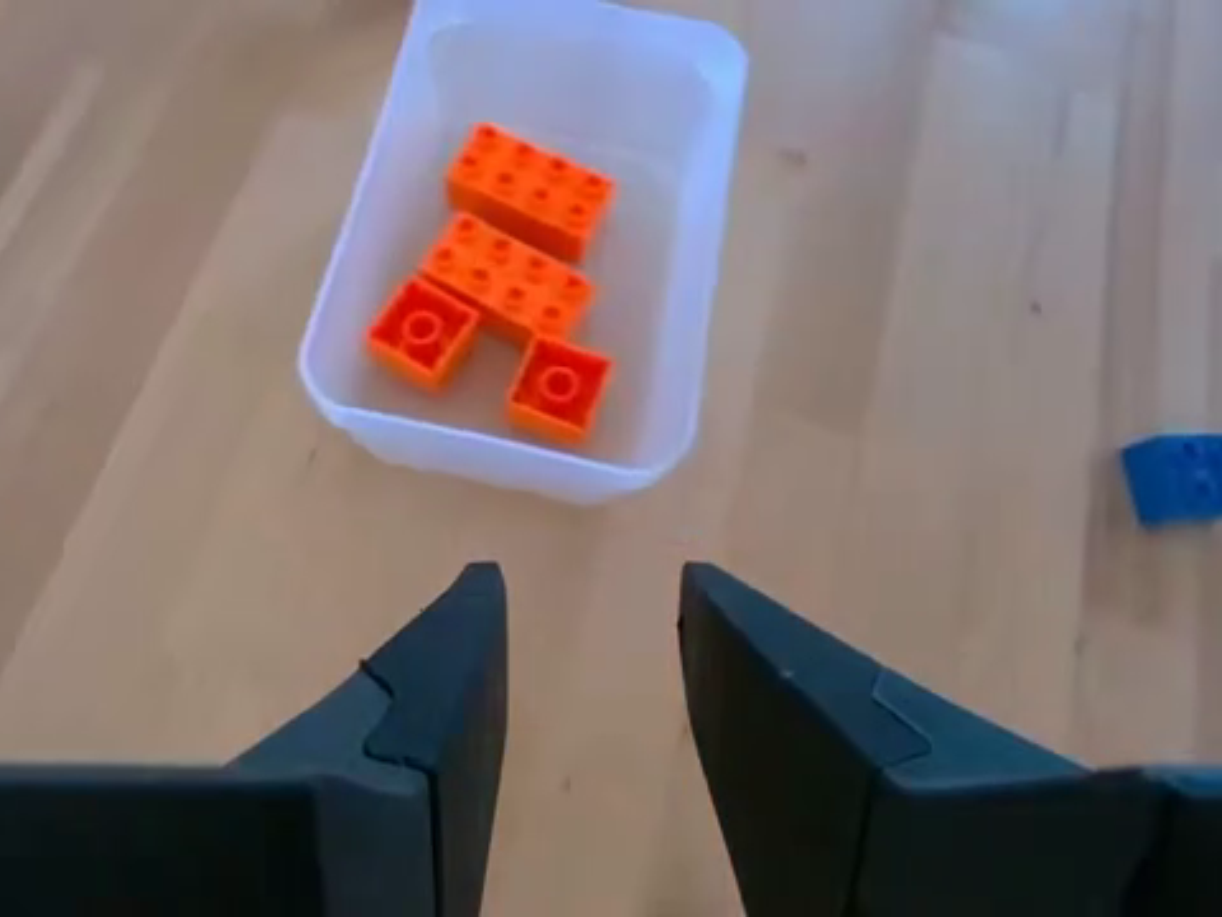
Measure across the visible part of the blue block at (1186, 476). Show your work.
Physical size ≈ 3.3 cm
Edges: (1183, 436), (1191, 520)
Size in pixels = √((1191 - 1183)² + (520 - 436)²) = 84 px
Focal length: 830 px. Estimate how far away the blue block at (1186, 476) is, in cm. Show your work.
Depth = focal length · physical size / size in pixels = 830 · 3.3 / 84 = 32.6 cm
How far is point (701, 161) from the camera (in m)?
0.35
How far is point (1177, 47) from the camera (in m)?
0.42
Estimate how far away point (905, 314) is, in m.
0.36
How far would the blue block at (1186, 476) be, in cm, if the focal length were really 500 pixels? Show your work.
Depth = focal length · physical size / size in pixels = 500 · 3.3 / 84 = 19.6 cm
